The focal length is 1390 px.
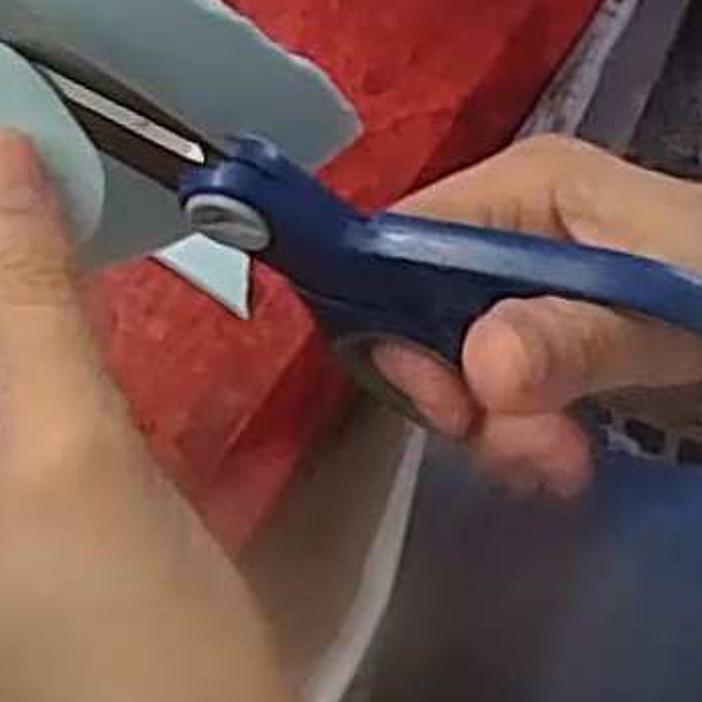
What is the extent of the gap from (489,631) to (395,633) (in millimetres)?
31

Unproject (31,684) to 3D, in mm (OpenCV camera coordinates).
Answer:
(-44, 46, 197)

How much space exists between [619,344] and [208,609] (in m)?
0.081

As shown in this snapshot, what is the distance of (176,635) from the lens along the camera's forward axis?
202 mm

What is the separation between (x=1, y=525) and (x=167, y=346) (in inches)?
5.94

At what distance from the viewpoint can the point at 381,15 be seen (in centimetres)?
38.3

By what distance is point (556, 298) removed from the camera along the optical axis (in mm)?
233

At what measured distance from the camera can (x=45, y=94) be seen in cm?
23.5

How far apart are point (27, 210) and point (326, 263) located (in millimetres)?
56

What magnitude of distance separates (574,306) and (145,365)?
5.74 inches

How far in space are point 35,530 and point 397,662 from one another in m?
0.285

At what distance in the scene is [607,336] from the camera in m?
0.230

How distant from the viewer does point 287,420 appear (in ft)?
1.151

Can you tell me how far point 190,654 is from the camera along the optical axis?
20.2 cm

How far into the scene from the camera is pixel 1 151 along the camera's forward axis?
0.226 meters

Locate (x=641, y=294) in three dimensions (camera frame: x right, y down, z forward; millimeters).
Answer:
(49, -10, 235)

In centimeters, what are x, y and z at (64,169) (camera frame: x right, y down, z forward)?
(-4.9, -3.1, 23.6)

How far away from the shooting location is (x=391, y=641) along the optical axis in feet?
1.535
